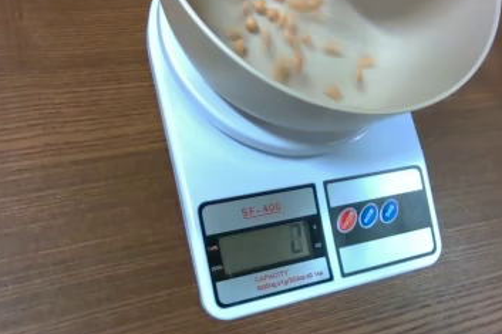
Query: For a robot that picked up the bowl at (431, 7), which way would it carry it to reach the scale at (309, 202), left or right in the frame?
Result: Left.
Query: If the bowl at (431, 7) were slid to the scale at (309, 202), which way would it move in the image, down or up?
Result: Down.
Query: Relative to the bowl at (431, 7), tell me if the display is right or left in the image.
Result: Left.
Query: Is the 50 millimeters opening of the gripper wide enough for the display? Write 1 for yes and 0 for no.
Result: 1
